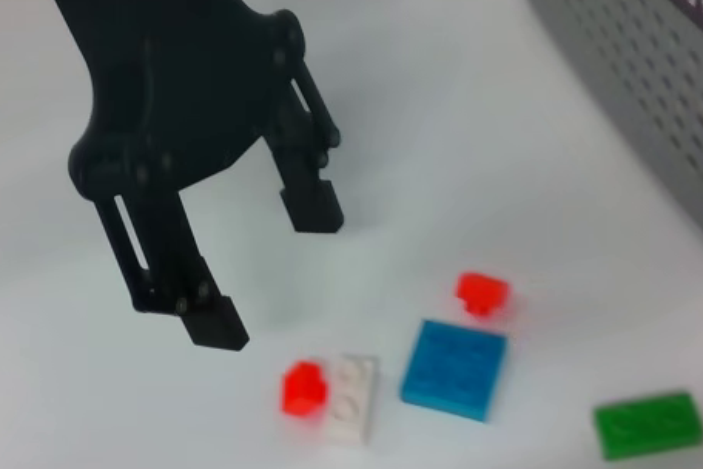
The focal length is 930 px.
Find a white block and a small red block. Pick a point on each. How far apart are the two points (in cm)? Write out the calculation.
White block: pixel (355, 397), depth ≈ 34.3 cm
Small red block: pixel (306, 389), depth ≈ 34.2 cm
Difference across the image ≈ 1.8 cm
Depth difference = 34.3 - 34.2 = 0.1 cm
Total distance = √(difference across the image² + depth difference²) = √(1.8² + 0.1²) = 1.8 cm
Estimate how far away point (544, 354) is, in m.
0.336
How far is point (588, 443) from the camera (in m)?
0.316
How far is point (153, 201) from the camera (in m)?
0.266
